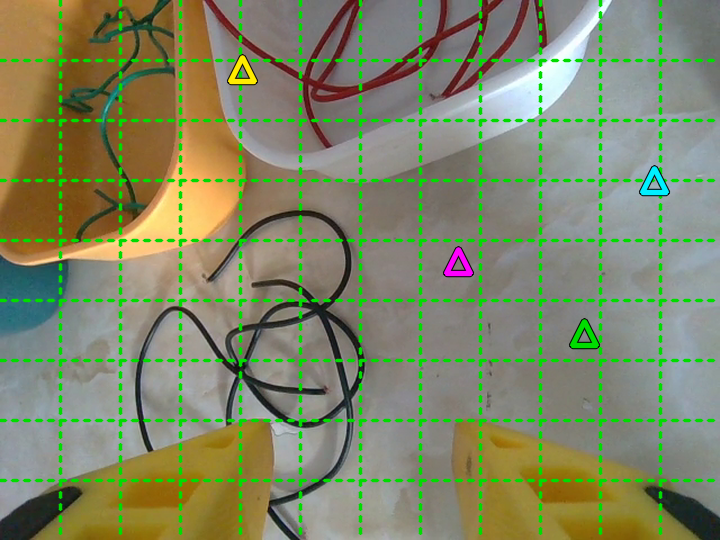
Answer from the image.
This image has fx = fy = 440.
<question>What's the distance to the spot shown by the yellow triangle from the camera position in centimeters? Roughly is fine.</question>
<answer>The camera is 21 centimetres from the spot shown by the yellow triangle.</answer>
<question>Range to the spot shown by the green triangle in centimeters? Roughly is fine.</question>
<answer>19 centimetres.</answer>
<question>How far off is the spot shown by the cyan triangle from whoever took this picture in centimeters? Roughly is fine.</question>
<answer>That's 18 centimetres.</answer>
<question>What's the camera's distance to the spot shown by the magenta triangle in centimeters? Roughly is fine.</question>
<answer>21 centimetres.</answer>
